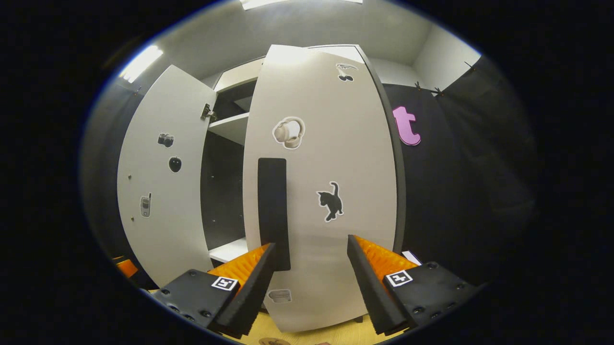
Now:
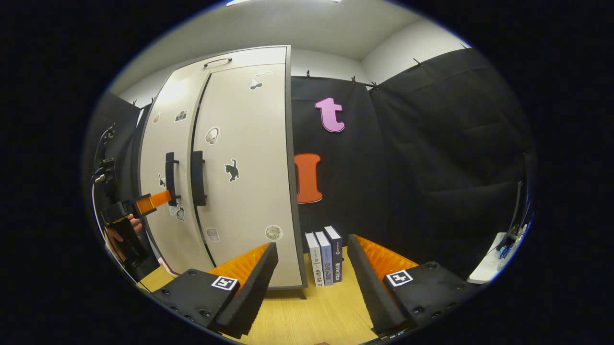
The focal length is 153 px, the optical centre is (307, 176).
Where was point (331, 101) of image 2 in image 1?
[403, 110]
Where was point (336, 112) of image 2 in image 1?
[411, 122]
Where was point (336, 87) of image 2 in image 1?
[404, 95]
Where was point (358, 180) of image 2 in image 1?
[436, 200]
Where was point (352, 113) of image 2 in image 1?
[426, 124]
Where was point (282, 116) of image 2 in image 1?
[387, 125]
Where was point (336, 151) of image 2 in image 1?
[416, 167]
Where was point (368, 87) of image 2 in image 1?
[433, 94]
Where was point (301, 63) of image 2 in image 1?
hidden
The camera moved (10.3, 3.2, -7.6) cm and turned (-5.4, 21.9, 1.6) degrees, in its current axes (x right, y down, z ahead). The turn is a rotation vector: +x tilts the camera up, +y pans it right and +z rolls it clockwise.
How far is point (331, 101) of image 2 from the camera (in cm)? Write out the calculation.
Same point in image 1: (403, 110)
Lens distortion: too large to triangulate
Estimated depth ≈ 87.1 cm
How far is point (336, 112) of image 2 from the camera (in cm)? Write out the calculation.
Same point in image 1: (411, 122)
Lens distortion: too large to triangulate
Estimated depth ≈ 87.8 cm
